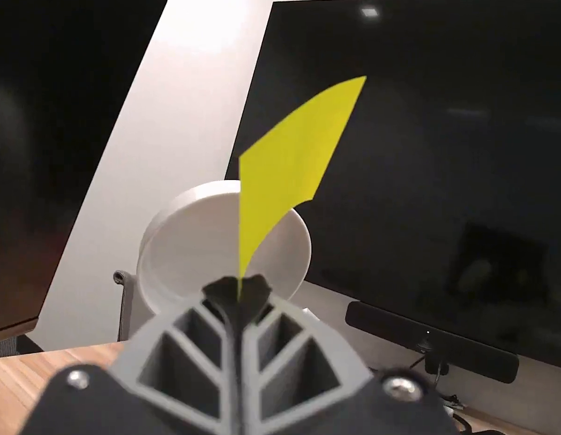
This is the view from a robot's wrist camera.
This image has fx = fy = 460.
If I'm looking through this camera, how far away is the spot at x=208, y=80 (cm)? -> 195.2
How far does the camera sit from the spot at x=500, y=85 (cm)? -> 122.0
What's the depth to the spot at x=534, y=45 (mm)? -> 1186
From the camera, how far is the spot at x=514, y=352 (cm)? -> 115.3
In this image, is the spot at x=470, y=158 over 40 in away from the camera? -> yes
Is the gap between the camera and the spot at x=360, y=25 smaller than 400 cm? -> yes
